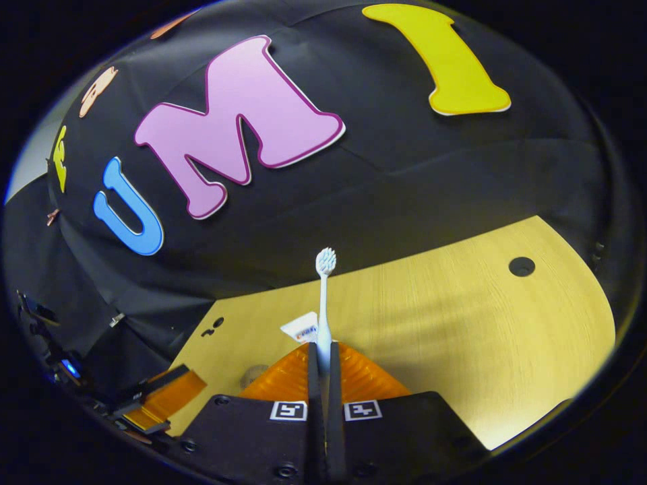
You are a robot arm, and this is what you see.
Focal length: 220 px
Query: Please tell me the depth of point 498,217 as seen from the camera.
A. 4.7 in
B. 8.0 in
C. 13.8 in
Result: C
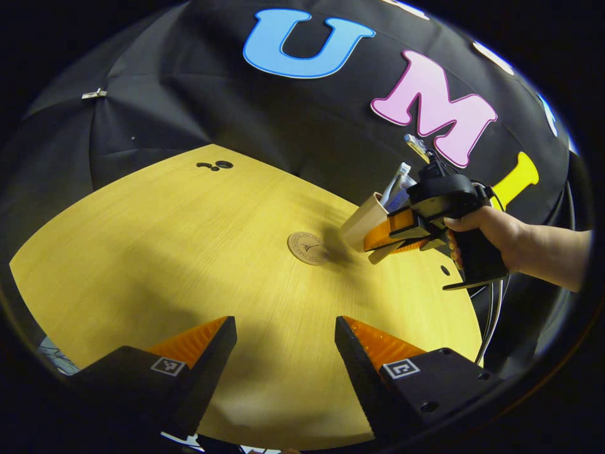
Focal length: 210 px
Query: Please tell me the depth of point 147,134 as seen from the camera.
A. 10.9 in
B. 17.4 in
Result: B
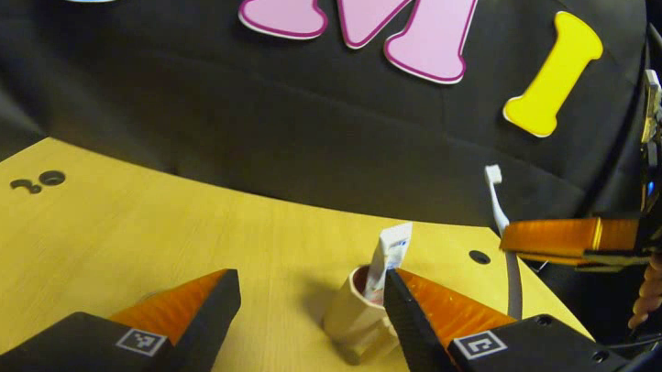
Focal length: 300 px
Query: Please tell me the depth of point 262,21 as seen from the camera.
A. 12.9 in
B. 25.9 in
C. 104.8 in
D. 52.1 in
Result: A
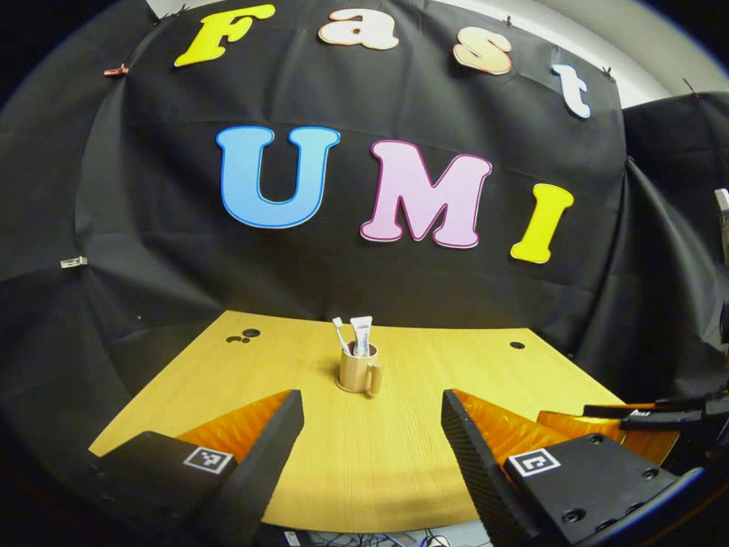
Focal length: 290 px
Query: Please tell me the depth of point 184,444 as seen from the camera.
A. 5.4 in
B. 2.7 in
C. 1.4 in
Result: B
